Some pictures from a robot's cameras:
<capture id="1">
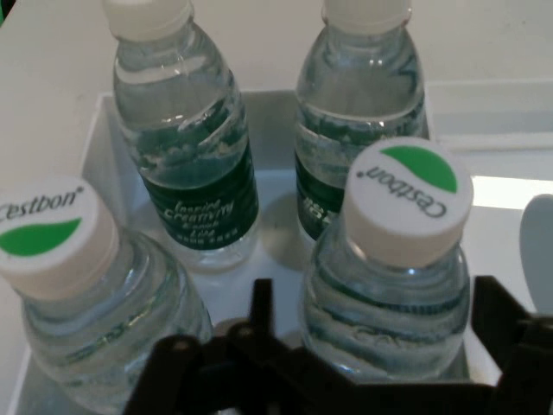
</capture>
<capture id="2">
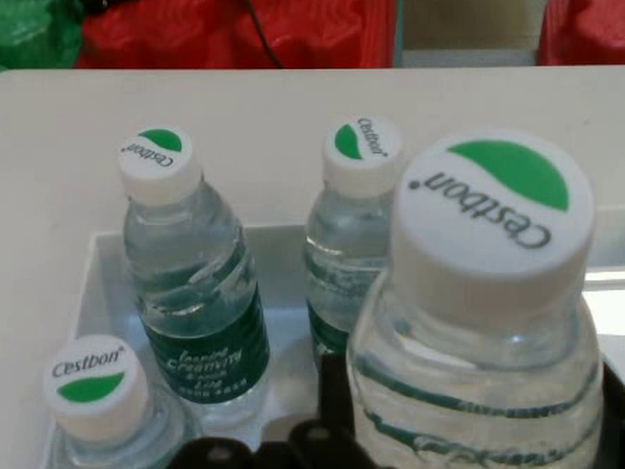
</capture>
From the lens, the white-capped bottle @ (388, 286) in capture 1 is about 15.0 centimeters away.
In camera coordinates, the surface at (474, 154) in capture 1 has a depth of 27.7 centimeters.
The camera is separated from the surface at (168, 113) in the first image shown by 22.5 centimeters.
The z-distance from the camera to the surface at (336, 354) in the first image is 17.8 centimeters.
